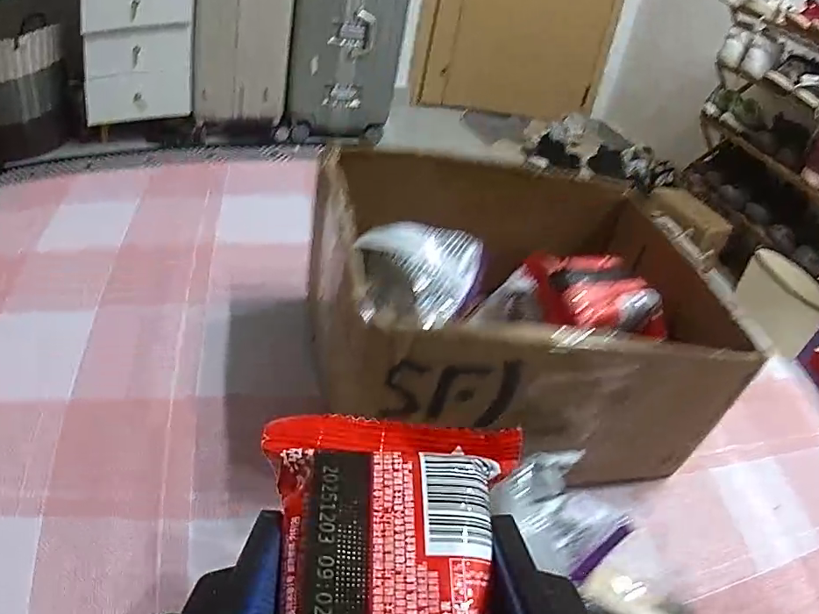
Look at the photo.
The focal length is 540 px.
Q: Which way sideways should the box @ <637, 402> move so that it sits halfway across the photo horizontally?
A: left
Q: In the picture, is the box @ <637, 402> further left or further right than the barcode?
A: right
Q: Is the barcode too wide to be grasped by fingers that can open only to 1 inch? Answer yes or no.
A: No
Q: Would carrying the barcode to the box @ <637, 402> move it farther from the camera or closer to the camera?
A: farther
